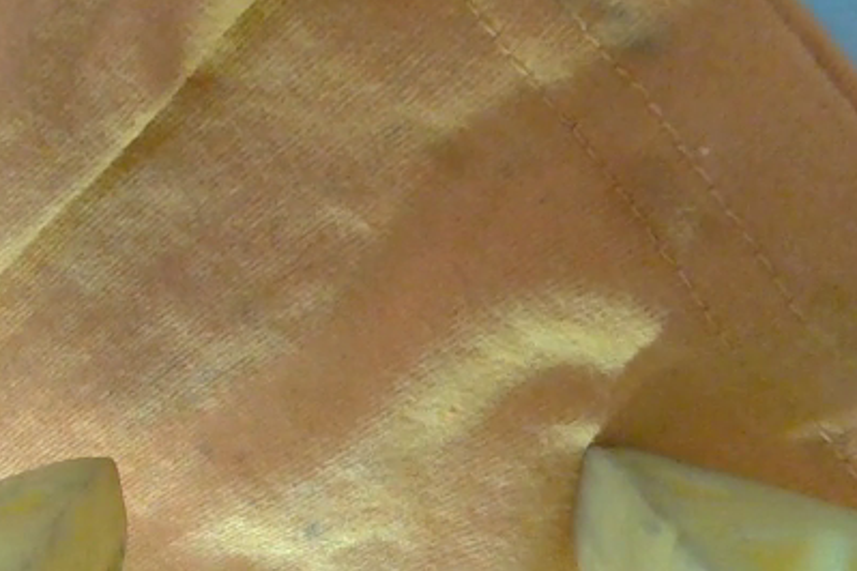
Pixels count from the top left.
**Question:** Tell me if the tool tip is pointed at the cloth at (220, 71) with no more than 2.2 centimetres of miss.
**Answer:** nope

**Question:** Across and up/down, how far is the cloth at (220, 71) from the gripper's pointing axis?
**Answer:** left by 0.6 inches / up by 1.7 inches

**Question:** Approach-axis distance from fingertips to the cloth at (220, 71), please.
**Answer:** approx. 0.7 inches

